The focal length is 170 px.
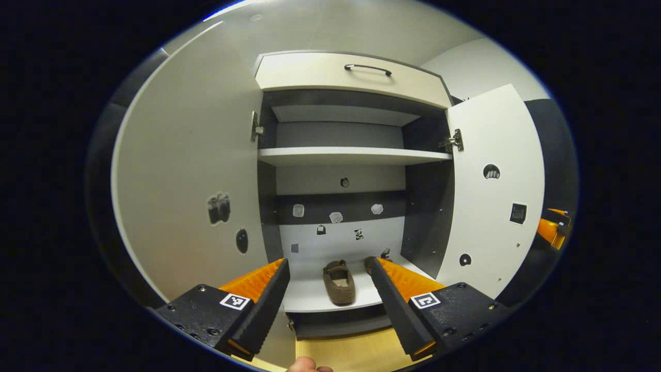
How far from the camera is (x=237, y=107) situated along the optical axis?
6.76 inches

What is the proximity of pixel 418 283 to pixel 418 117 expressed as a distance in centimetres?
54.5

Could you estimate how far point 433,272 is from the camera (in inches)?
15.81

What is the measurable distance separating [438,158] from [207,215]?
1.580ft

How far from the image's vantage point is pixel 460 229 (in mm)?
318

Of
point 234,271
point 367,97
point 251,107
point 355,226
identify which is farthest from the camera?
point 355,226

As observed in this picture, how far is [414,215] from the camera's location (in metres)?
0.541

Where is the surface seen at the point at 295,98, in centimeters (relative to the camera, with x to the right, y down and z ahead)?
(-8.1, -23.1, 31.6)

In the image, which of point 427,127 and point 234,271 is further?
point 427,127

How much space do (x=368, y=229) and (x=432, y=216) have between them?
24.6 cm

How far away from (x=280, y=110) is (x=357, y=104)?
209mm

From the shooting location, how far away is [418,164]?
507mm

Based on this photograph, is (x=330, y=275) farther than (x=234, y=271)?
Yes

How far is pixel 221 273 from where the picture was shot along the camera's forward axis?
121 mm

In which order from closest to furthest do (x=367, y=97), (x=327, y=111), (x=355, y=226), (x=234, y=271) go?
(x=234, y=271), (x=367, y=97), (x=327, y=111), (x=355, y=226)

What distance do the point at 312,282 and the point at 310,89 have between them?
2.048ft

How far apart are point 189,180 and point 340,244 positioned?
56.6cm

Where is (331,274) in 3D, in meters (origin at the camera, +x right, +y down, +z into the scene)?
(0.002, 0.305, 0.452)

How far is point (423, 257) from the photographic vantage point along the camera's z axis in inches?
18.47

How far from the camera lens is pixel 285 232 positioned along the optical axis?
545 mm

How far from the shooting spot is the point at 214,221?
5.20 inches

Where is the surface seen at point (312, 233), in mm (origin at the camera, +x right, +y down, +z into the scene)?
(-66, 182, 562)

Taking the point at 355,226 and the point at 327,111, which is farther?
the point at 355,226
